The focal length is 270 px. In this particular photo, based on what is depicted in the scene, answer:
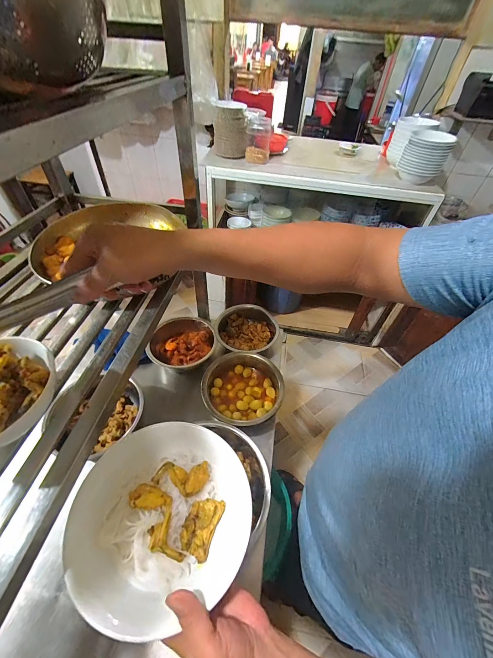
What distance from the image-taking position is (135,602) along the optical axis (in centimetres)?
27.5

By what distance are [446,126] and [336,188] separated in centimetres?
58.4

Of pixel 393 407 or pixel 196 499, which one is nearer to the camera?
pixel 393 407

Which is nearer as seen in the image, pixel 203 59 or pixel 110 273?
pixel 110 273

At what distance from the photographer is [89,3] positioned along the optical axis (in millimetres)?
285

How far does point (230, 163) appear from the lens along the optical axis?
1399 mm

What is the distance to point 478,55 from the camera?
1.078 m

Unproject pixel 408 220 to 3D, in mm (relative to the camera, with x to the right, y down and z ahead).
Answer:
(941, -633, 1576)

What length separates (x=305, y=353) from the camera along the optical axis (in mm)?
1693

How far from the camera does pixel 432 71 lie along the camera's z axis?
51.24 inches

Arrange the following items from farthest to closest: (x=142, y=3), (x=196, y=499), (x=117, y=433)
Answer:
(x=142, y=3), (x=117, y=433), (x=196, y=499)

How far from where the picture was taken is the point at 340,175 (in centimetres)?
130.7

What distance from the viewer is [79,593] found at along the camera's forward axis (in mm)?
264

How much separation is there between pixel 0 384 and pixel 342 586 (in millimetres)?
478

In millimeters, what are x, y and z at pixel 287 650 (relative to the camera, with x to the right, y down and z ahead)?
(42, 324, 274)

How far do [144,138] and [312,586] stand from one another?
2.110 metres

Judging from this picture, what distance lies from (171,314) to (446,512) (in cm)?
164.1

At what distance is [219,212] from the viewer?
1.782 m

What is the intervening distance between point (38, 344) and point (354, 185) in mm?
1395

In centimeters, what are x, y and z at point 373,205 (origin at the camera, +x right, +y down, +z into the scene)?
(67.3, -65.3, 143.5)

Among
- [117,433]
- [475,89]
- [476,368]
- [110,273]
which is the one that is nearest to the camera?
[476,368]

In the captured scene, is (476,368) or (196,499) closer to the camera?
(476,368)

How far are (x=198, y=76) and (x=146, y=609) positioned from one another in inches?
71.68
